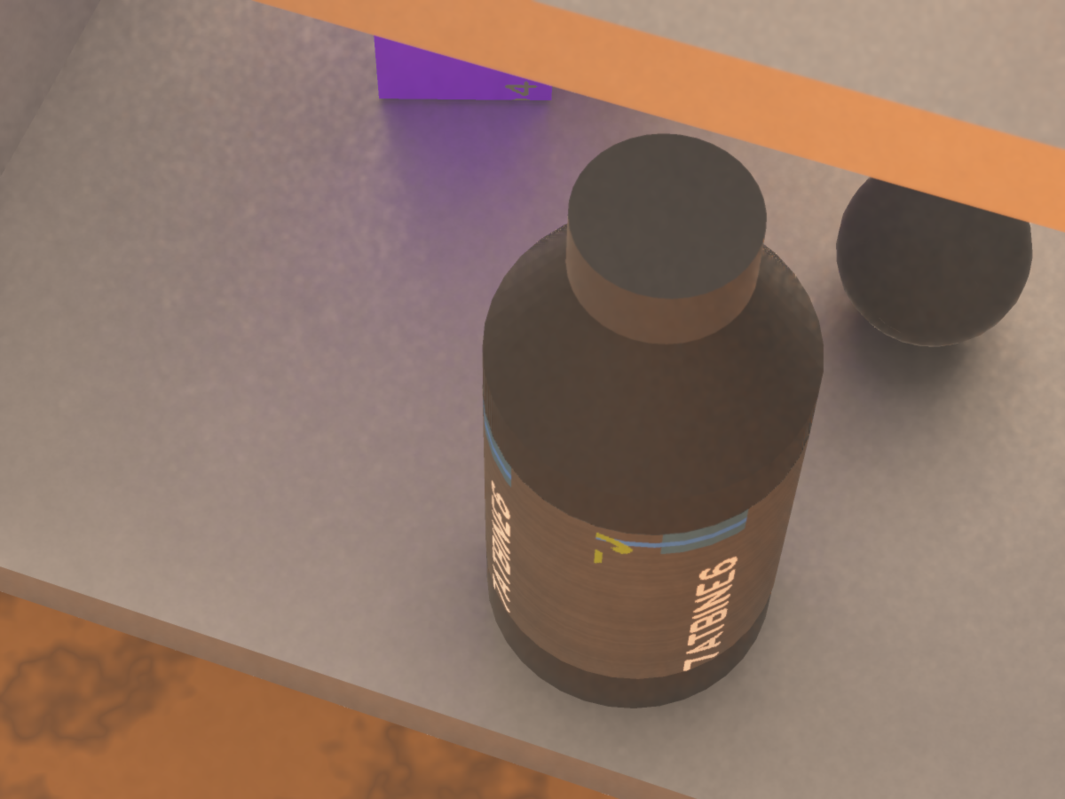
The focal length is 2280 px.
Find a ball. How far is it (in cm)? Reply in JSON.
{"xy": [929, 264], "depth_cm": 45.1}
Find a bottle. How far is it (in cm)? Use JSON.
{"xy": [645, 426], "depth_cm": 35.7}
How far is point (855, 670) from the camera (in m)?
0.445
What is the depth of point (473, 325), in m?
0.483
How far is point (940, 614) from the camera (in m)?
0.451
